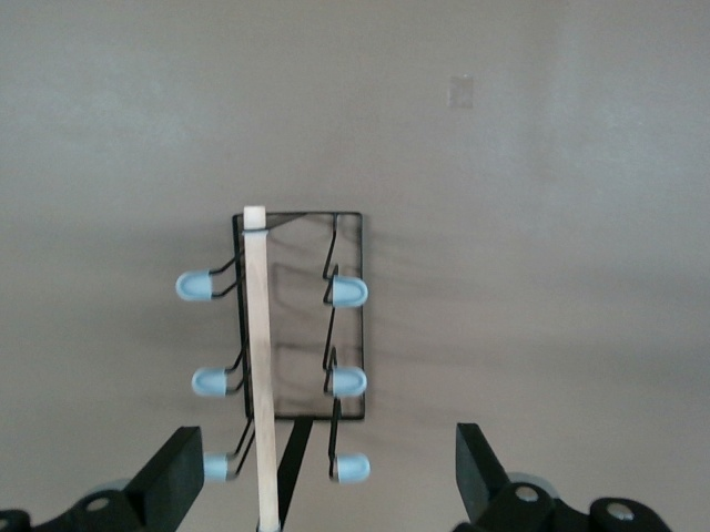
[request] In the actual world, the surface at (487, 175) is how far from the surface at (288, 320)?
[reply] 9.9 inches
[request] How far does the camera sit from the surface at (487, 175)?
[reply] 16.6 inches
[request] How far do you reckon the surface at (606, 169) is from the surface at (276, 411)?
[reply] 16.7 inches
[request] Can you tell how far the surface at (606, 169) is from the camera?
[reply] 16.4 inches
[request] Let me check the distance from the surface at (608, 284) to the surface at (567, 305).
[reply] 1.8 inches
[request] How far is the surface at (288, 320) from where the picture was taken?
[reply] 17.9 inches
